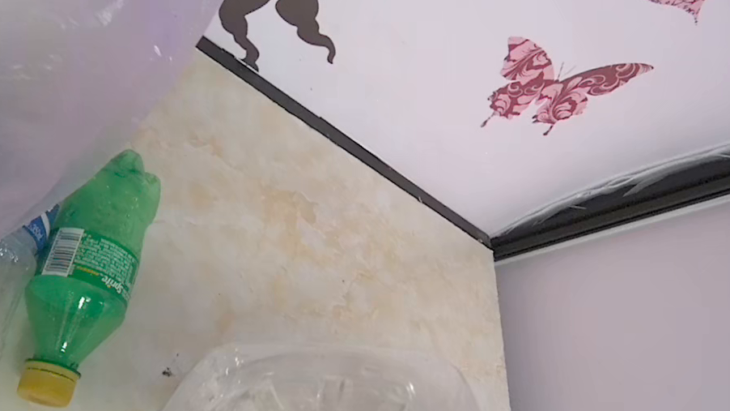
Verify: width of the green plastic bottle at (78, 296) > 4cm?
Yes

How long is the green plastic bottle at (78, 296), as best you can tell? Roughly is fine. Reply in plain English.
I'd put the green plastic bottle at (78, 296) at 16cm.

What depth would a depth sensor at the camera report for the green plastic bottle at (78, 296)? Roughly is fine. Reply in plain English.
32cm from the camera.

